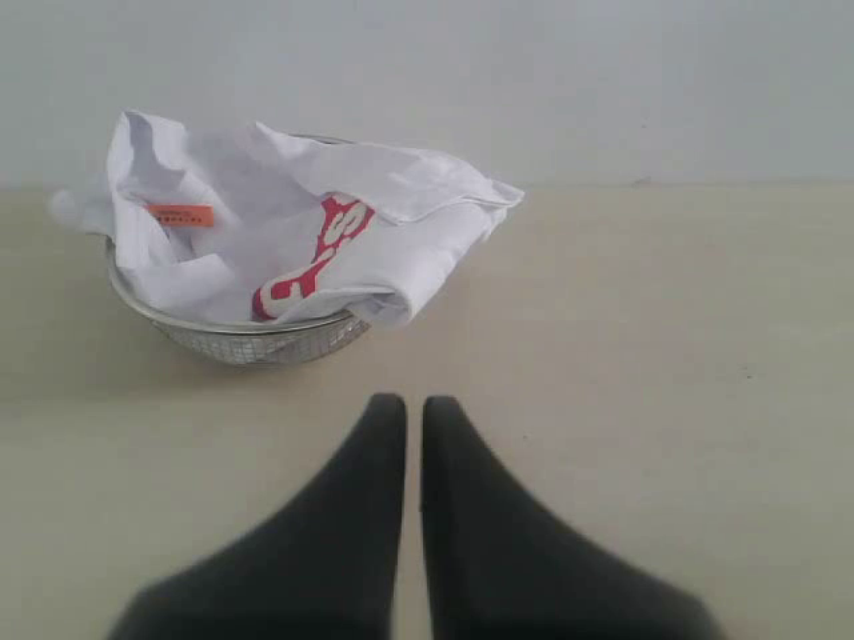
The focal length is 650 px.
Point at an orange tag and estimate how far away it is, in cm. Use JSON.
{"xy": [170, 214], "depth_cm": 45.2}
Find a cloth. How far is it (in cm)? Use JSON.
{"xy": [322, 230], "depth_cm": 46.7}
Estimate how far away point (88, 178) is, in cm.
64.8
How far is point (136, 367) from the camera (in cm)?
42.7
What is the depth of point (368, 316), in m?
0.360
